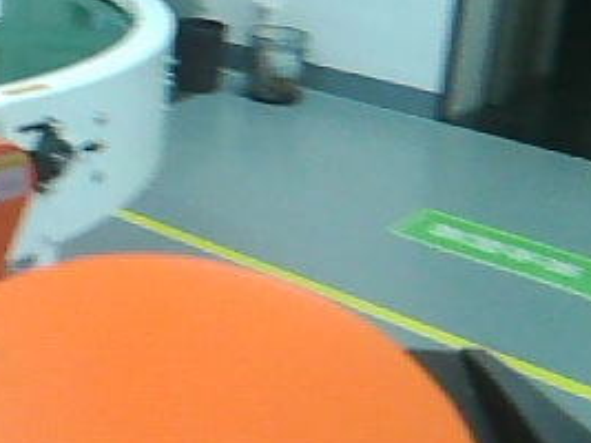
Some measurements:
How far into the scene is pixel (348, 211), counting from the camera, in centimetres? About 334.8 cm
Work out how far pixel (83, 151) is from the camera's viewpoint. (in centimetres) About 147.7 cm
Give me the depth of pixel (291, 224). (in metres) About 3.205 m
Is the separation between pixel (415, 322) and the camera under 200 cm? No
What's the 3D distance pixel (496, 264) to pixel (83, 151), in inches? About 73.2 in
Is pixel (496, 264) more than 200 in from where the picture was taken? No
